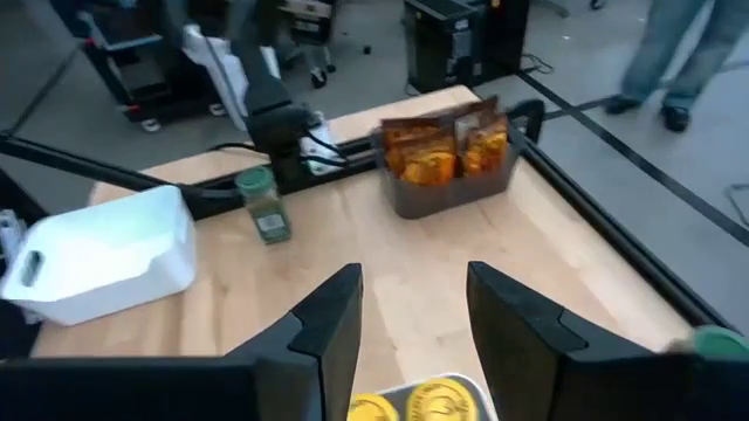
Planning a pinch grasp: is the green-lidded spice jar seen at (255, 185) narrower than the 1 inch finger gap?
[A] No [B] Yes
A
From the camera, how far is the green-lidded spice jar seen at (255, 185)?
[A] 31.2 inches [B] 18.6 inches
B
